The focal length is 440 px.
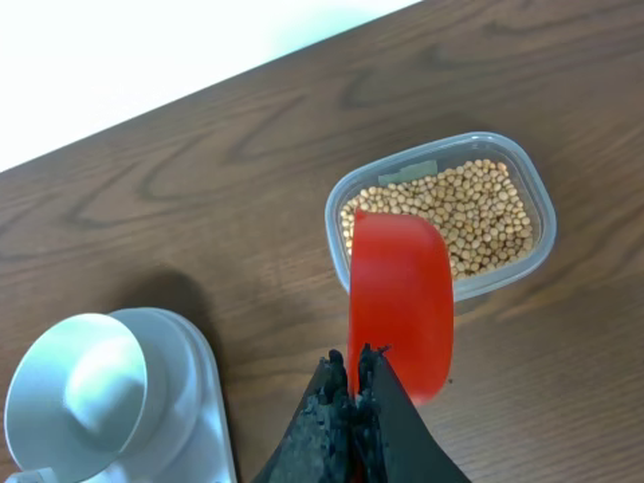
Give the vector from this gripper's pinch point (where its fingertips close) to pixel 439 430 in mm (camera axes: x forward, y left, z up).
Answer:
(239, -87, -112)

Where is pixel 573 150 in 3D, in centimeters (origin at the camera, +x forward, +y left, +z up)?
(38.8, -23.2, 8.3)

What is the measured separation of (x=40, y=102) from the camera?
467 mm

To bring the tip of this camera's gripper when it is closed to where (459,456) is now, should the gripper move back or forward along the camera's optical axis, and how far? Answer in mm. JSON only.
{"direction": "forward", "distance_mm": 230}

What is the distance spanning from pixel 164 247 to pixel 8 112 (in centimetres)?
22.0

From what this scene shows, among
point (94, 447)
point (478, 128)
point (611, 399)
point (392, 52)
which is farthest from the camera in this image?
point (392, 52)

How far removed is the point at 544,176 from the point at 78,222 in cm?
48.3

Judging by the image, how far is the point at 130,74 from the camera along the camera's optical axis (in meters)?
0.468

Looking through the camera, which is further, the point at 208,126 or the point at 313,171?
the point at 208,126

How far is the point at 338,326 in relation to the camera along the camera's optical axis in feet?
1.244

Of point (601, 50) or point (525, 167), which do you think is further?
point (601, 50)

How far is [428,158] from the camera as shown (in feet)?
1.123

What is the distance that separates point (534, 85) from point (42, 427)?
20.80 inches

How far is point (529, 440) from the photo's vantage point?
31.7 cm

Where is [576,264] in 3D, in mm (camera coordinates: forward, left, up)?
(352, -212, -20)

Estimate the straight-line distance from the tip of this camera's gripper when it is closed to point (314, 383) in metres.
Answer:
0.009

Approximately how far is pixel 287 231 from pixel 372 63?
0.209 m

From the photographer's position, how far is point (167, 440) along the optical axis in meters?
0.344

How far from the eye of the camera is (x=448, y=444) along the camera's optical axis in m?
0.329

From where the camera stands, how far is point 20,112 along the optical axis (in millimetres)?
470

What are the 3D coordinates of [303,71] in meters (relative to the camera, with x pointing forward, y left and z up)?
(0.486, 0.019, 0.190)

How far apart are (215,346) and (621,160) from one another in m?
0.402

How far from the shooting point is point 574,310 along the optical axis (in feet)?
1.115

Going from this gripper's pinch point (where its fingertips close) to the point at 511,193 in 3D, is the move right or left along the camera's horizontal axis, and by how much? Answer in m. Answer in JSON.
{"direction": "right", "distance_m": 0.142}

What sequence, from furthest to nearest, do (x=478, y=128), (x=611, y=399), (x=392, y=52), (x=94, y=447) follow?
(x=392, y=52), (x=478, y=128), (x=94, y=447), (x=611, y=399)

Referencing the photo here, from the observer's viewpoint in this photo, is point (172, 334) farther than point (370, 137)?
No

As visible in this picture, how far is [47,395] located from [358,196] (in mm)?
299
